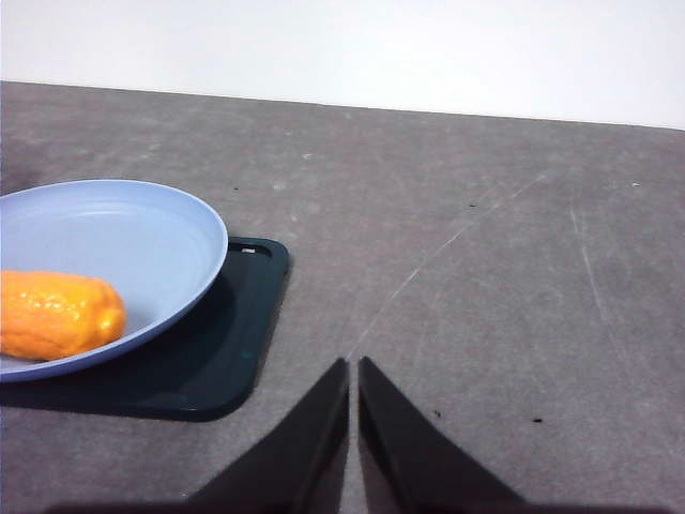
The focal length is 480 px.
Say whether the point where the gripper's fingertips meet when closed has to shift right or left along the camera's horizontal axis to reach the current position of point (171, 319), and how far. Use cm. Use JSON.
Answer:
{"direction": "left", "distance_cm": 9.7}

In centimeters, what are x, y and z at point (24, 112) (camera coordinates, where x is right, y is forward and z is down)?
(-39.9, 59.1, -17.4)

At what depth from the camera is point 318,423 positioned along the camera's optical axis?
87 mm

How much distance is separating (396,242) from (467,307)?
0.090 metres

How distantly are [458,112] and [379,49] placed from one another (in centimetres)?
14.0

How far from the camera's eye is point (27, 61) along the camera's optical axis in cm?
67.9

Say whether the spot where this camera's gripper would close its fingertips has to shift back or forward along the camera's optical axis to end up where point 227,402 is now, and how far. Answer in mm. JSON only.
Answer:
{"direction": "forward", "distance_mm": 121}

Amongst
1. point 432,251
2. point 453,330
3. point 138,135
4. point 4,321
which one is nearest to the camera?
point 4,321

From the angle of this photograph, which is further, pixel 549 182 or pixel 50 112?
pixel 50 112

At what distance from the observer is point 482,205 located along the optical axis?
45.7 centimetres

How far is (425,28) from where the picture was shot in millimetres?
627

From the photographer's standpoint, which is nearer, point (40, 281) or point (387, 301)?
point (40, 281)

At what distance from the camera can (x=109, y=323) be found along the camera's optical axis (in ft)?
0.813

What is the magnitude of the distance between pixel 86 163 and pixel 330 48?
0.341 metres

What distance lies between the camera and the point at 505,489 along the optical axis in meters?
0.069

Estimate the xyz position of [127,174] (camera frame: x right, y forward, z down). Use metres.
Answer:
(-0.216, 0.470, -0.079)

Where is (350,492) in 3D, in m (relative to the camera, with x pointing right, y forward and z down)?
(0.000, 0.215, 0.105)

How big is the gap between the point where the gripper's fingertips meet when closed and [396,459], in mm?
49

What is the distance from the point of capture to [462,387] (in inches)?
10.60

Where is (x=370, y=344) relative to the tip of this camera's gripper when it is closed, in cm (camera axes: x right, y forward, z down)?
(1.1, 17.0, 2.4)

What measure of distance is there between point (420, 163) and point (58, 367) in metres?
0.404

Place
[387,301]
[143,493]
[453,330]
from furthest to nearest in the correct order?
[387,301] → [453,330] → [143,493]

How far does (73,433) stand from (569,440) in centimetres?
24.3

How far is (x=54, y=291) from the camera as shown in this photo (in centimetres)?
24.2

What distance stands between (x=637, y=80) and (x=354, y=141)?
39.5 centimetres

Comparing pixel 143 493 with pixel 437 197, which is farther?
pixel 437 197

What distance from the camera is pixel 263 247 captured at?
36.5cm
